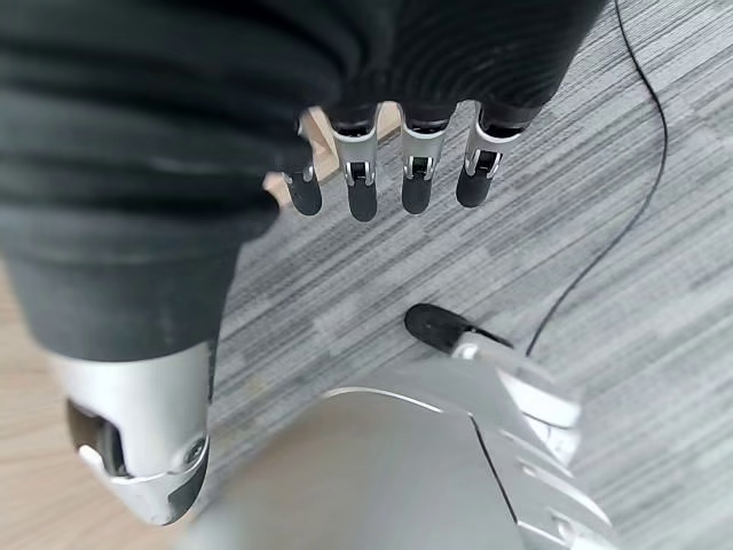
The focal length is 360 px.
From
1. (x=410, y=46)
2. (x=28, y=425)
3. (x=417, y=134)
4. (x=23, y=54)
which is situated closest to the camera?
(x=23, y=54)

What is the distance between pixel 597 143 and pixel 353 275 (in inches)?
18.09

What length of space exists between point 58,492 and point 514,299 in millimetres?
671

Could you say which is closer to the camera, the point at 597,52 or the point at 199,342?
the point at 199,342

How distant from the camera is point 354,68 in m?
0.064

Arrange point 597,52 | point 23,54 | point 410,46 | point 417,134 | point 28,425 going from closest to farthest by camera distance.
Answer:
point 23,54, point 410,46, point 417,134, point 28,425, point 597,52

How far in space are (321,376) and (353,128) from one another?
0.560 meters

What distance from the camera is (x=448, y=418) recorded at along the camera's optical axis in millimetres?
177

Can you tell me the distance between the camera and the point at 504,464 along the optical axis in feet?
0.506

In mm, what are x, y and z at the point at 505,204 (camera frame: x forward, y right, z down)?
(613, 268, -151)

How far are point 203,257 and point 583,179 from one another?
2.284ft

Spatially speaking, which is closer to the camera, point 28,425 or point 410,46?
point 410,46

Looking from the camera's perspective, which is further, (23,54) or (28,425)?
(28,425)

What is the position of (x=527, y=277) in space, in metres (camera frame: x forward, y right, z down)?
(0.598, 0.297, -0.025)

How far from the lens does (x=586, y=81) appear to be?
0.605 m

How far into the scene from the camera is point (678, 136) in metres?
0.572

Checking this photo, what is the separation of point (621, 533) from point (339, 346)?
0.519m

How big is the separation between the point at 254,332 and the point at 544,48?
2.168ft

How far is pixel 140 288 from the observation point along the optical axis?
59mm

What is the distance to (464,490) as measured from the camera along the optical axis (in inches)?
5.07

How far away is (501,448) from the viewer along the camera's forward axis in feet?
0.552

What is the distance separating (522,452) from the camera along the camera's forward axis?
17.7cm

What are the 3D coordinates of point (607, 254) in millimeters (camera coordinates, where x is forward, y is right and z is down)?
(577, 415, -61)
